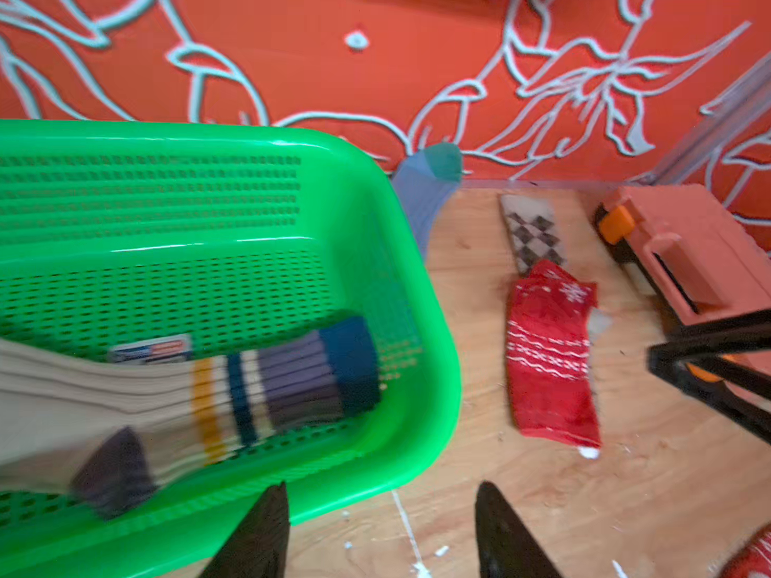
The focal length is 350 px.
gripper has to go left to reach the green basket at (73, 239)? Yes
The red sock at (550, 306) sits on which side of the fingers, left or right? Right
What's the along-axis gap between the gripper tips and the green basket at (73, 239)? Around 20.9cm
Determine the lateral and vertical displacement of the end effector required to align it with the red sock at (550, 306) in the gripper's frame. 17.9cm to the right, 8.0cm down
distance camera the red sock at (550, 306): Around 36.3cm
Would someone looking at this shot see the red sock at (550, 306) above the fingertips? Yes
